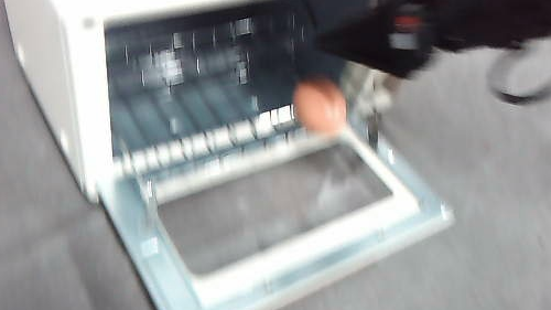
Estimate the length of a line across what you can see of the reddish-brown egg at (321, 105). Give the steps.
True span ≈ 5.2 cm
Opposite edges: (294, 105), (345, 105)
Apparent span = 345 − 294 = 51 px
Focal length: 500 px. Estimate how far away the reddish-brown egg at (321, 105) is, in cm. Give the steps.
Distance = focal length × true span ÷ apparent span = 500 × 5.2 ÷ 51 = 51.0 cm
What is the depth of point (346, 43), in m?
0.439
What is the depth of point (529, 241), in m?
0.533
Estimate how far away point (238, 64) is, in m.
0.577
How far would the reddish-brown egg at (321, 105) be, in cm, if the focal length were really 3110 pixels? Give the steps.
Distance = focal length × true span ÷ apparent span = 3110 × 5.2 ÷ 51 = 317.1 cm
